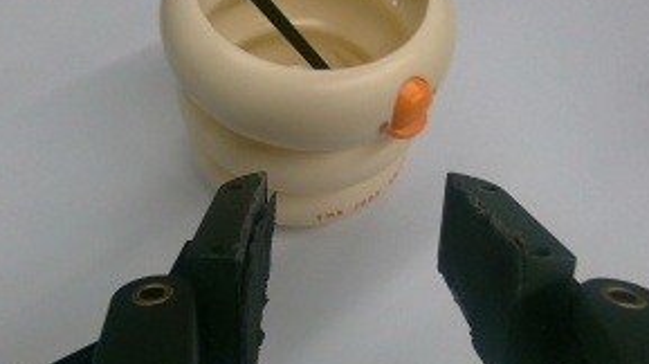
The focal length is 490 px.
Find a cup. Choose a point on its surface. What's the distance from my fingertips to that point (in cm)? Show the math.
Where the fingertips would meet: pixel (356, 214), depth ~ 11.4 cm
Cup: pixel (320, 126), depth ~ 14.9 cm
Ahead = object depth - fingertip depth = 14.9 - 11.4 = 3.5 cm
Right of the fingertips ~ -0.8 cm
Down from the fingertips ~ -2.4 cm
Total distance = sqrt(ahead**2 + right**2 + down**2) = sqrt(3.5**2 + (-0.8)**2 + (-2.4)**2) = 4.3 cm
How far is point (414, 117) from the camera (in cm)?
15.4
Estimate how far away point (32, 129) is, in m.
0.239
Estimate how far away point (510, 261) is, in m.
0.075
